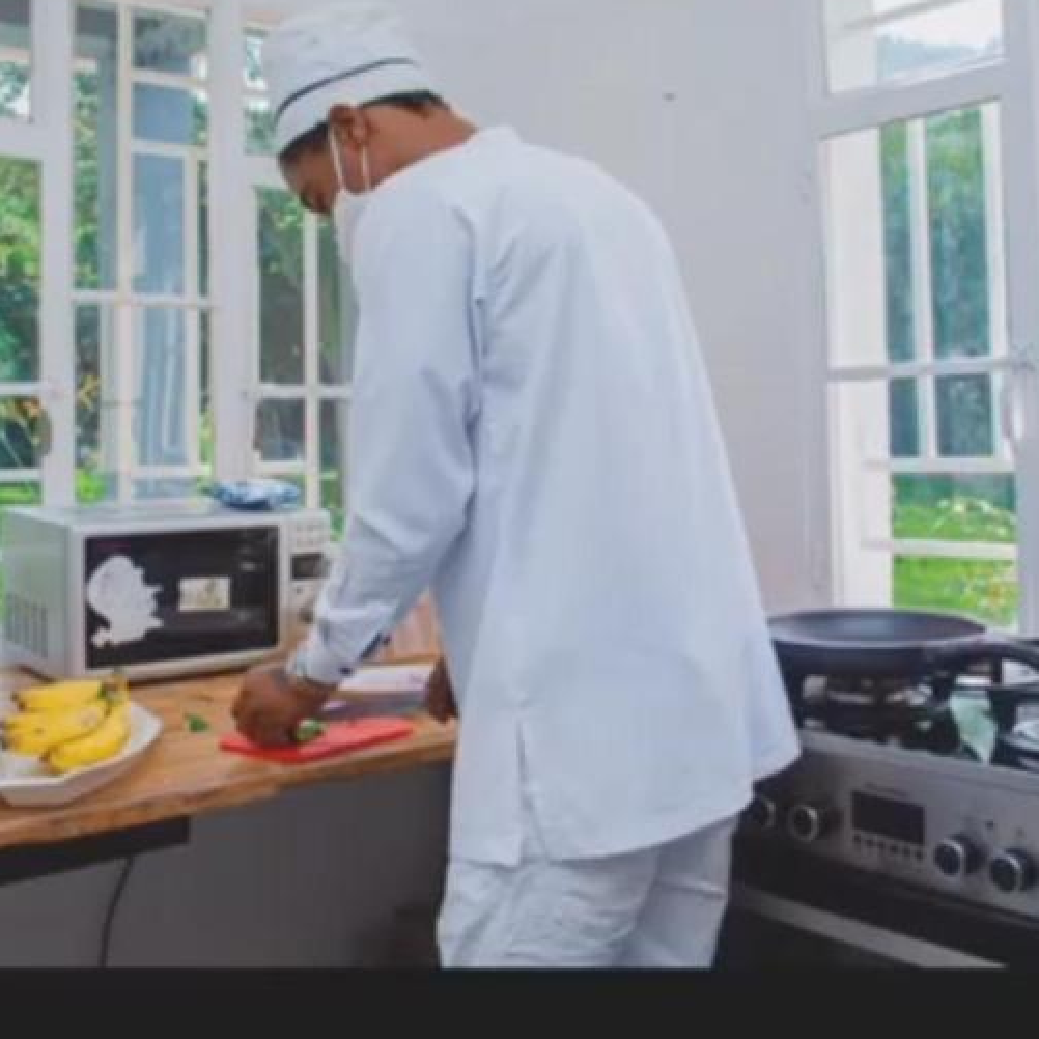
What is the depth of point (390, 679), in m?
2.092
